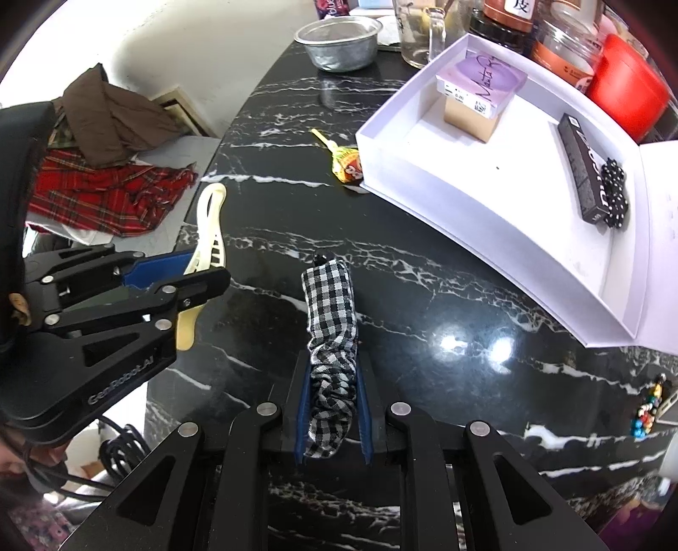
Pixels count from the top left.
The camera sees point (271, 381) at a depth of 17.3 centimetres.
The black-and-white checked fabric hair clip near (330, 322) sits 11.0 centimetres from the camera.
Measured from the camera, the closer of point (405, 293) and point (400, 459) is point (400, 459).
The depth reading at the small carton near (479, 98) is 12.4 centimetres.
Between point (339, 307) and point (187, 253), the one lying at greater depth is point (187, 253).
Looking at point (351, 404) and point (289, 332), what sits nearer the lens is point (351, 404).
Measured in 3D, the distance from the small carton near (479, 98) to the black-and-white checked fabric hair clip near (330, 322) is 18.0 centimetres.
